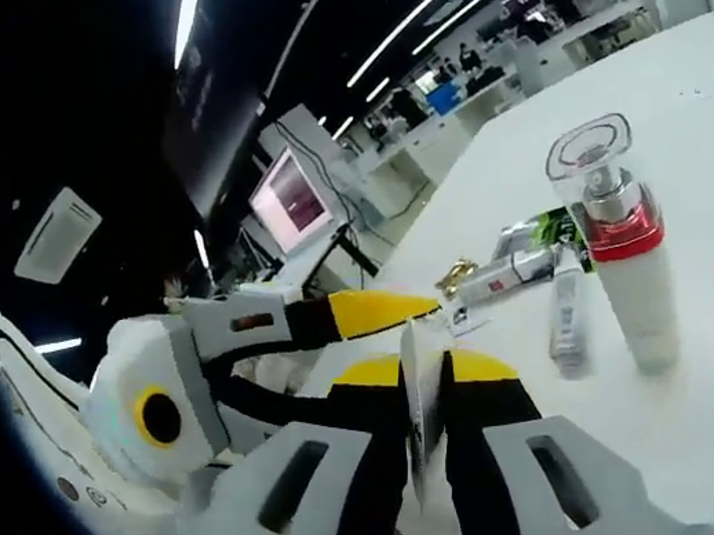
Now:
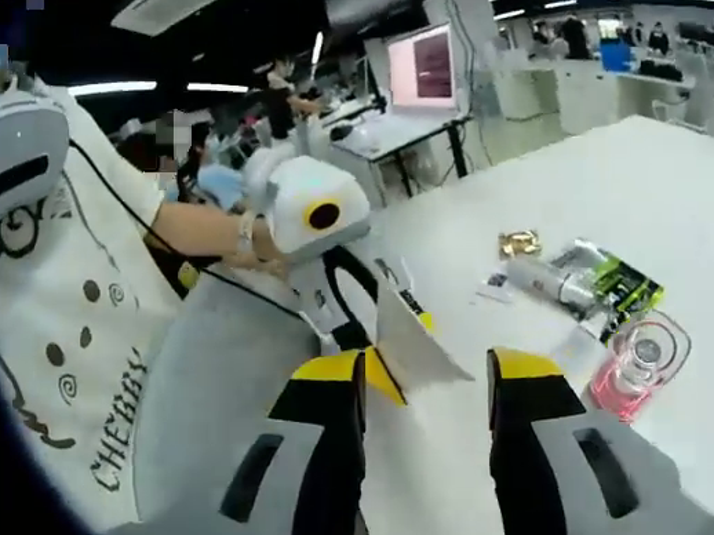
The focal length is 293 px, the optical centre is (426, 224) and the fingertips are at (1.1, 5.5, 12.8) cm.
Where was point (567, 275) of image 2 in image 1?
[511, 258]
